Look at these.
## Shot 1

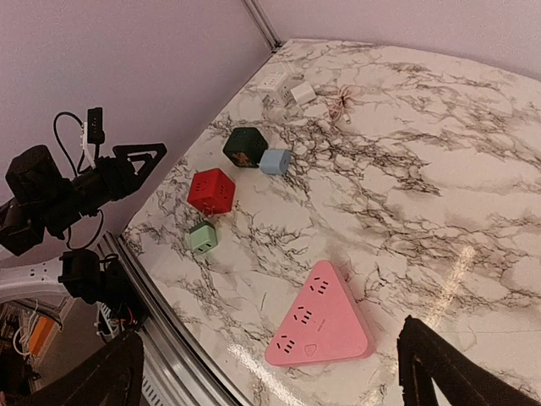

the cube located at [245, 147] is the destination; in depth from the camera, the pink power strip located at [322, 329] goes farther
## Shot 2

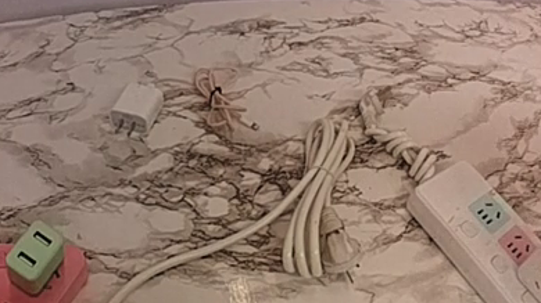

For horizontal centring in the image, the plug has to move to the right.
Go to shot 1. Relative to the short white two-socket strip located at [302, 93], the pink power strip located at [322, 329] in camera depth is closer.
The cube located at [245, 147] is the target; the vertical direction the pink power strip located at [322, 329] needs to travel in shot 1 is up.
